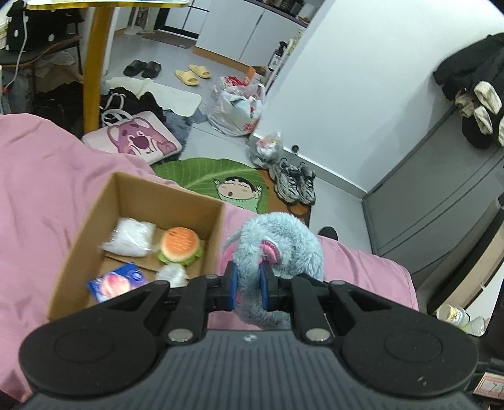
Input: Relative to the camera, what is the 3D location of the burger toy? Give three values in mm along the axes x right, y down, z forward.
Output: (-87, 41, 290)
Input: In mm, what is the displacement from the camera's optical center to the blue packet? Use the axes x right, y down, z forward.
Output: (-156, 84, 239)
